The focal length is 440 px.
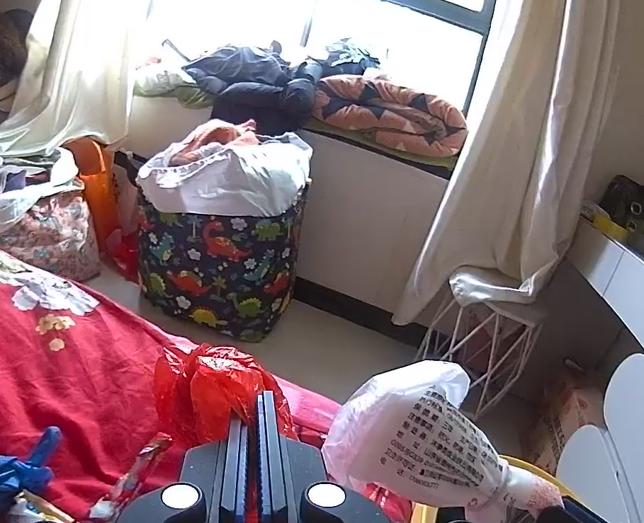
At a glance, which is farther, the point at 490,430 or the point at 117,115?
the point at 117,115

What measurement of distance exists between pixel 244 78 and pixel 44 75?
77.2cm

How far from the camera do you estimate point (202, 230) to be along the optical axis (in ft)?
3.85

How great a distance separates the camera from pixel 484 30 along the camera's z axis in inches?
72.47

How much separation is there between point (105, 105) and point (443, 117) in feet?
4.13

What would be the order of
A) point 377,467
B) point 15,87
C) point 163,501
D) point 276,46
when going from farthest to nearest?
point 276,46 > point 15,87 > point 377,467 > point 163,501

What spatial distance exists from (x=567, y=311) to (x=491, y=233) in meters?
0.42

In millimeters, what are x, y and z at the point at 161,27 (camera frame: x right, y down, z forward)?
(-743, -1208, 1866)

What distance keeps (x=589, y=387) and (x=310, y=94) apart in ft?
4.33

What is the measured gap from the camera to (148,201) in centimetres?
120.1

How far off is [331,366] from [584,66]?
1.27 m

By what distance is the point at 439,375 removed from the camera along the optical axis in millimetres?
195

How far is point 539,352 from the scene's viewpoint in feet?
4.72

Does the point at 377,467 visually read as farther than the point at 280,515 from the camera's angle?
Yes

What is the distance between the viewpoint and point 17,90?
1.30 m

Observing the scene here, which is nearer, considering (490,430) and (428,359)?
(490,430)

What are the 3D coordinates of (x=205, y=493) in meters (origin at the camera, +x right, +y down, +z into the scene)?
(-0.023, 0.047, 0.077)

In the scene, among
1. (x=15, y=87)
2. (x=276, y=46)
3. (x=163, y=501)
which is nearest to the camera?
(x=163, y=501)

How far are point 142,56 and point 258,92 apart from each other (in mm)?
623

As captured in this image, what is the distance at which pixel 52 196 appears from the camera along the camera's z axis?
1.18 metres

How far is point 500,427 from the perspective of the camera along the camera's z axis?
52.86 inches

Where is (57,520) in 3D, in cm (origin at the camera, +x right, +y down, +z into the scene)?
(-17.5, 17.5, 21.6)

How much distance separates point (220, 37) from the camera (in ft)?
6.22
